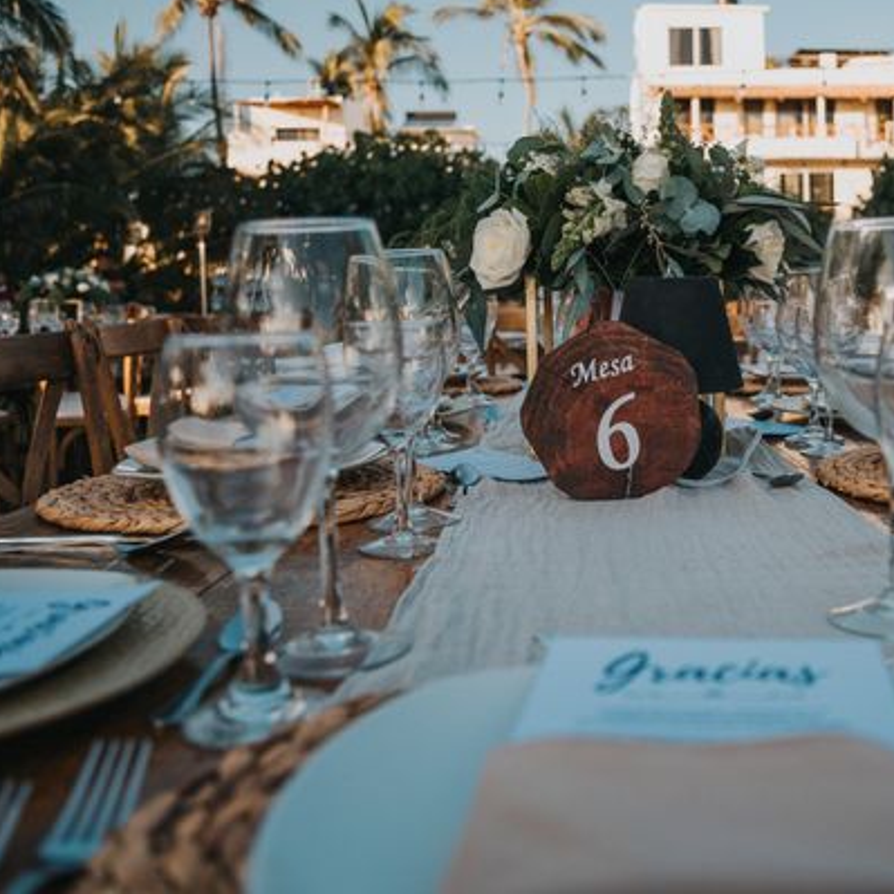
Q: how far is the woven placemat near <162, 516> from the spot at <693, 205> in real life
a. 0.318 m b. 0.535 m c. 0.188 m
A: b
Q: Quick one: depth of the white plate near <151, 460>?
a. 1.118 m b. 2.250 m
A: a
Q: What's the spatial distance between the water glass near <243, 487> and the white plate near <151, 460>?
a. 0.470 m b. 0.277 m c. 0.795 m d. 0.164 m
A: a
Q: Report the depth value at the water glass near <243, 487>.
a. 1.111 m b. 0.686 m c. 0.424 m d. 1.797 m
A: b
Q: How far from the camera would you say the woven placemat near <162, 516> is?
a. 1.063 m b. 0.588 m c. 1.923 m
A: a
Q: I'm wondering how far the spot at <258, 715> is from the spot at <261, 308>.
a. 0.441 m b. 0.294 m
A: b
